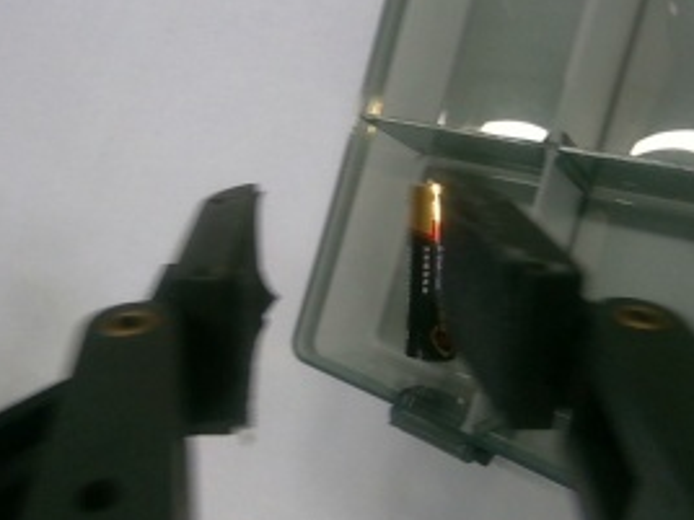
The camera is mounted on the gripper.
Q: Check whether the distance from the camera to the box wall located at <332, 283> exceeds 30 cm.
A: no
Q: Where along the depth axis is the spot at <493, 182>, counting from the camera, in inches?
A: 6.5 in
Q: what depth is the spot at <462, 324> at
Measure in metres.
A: 0.101 m
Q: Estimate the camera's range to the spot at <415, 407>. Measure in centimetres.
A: 13.7 cm
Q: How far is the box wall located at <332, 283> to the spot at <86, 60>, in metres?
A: 0.213 m
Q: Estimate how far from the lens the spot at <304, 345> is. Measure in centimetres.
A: 14.7 cm
